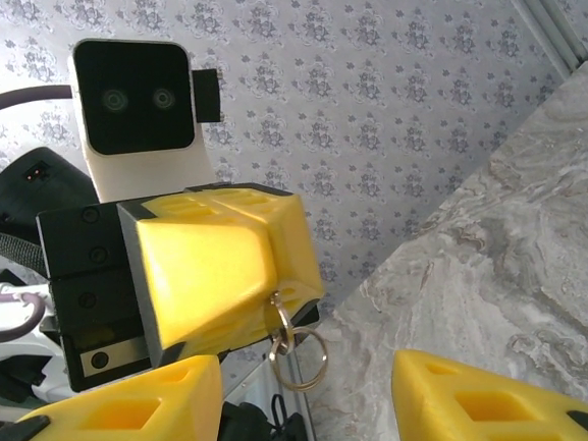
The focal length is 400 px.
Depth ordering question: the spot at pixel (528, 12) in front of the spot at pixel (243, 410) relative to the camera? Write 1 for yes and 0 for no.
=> 0
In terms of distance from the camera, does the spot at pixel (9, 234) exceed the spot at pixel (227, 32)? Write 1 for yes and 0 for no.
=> 0
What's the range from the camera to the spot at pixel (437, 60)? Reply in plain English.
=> That's 68.3 cm.
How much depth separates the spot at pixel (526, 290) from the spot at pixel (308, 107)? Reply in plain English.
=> Something like 23.6 cm.
